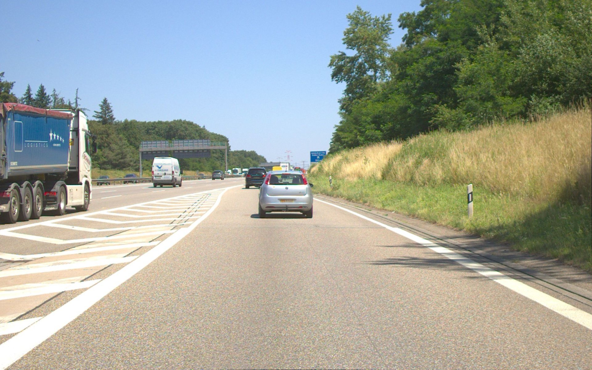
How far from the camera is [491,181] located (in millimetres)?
32958

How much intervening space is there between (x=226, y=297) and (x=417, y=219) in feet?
63.5

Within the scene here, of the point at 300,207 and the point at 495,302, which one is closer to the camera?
the point at 495,302

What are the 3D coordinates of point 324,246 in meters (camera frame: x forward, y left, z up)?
(21.01, -0.60, -1.28)

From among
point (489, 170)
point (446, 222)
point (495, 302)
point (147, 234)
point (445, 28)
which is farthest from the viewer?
point (445, 28)

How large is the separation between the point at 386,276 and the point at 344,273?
76 centimetres

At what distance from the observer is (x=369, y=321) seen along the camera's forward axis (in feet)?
35.1

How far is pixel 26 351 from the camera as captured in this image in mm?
8957

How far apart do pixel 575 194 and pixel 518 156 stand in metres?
8.50

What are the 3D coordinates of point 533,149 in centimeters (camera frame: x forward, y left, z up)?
(3046, -691, 91)

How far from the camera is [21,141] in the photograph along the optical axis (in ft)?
96.1

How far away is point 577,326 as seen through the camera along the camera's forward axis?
1042cm

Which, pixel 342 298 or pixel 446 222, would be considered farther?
pixel 446 222

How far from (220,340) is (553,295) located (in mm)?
5113

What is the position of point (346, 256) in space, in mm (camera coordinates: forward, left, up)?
(18709, -922, -1331)

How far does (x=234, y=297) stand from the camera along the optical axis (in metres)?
12.8

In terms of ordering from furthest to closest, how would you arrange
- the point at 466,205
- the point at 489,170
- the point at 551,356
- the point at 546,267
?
the point at 489,170
the point at 466,205
the point at 546,267
the point at 551,356

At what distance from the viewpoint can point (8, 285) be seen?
13934mm

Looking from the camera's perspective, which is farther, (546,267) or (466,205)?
(466,205)

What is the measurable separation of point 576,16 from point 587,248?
45.0 meters

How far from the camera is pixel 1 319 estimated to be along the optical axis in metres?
10.8

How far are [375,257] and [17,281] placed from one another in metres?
6.75

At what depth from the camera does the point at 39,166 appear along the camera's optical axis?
31307 mm
